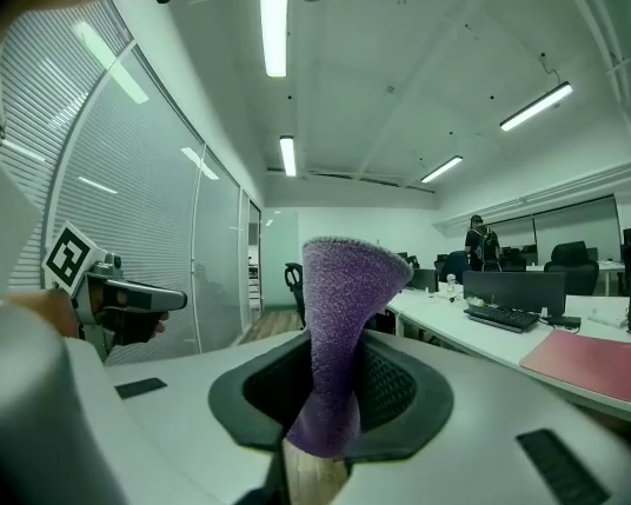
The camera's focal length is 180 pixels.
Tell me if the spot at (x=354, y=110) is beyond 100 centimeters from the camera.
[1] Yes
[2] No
[1] Yes
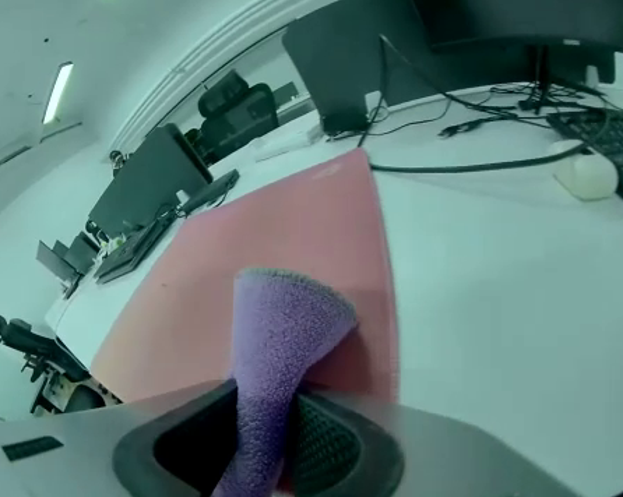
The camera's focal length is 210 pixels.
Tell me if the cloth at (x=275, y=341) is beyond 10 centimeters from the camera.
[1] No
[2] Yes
[1] No
